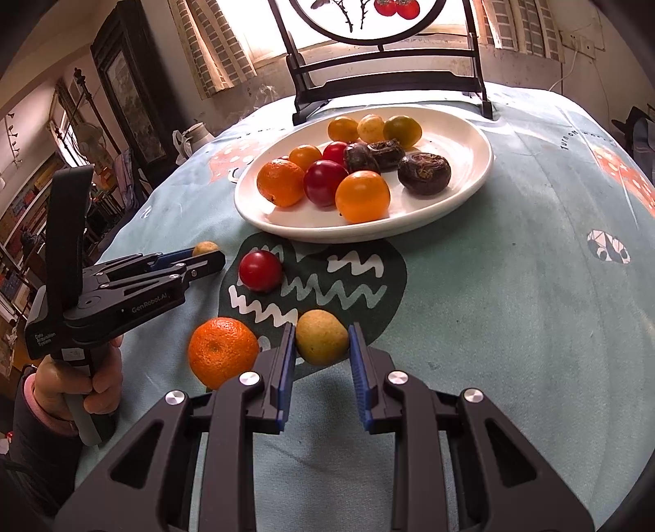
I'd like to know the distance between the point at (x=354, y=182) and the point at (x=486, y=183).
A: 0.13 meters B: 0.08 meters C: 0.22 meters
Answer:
A
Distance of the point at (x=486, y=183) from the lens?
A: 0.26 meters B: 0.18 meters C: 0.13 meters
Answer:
B
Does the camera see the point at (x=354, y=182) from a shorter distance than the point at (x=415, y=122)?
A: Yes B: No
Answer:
A
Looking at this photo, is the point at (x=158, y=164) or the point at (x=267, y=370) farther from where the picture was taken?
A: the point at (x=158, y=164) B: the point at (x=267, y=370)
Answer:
A
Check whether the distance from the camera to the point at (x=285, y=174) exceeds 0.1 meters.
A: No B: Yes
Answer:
B
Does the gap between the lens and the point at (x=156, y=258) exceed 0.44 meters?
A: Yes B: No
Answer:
B
